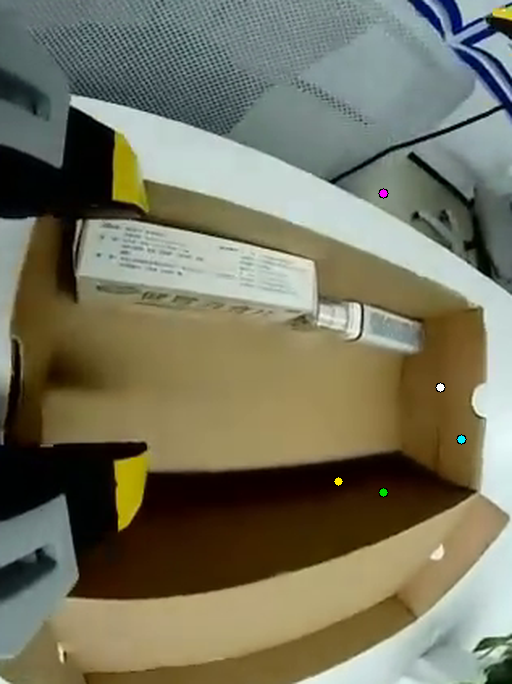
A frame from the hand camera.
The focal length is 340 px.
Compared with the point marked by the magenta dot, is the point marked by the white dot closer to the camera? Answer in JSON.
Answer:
{"answer": true}
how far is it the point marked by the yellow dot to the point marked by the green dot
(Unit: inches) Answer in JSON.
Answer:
{"answer_in": 1.5}
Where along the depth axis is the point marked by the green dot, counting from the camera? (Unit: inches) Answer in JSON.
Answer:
{"answer_in": 8.7}
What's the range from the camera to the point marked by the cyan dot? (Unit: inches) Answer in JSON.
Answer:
{"answer_in": 9.0}
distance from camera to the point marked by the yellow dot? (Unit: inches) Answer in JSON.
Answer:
{"answer_in": 9.6}
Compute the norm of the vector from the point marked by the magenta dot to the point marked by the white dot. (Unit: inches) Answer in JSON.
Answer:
{"answer_in": 59.6}
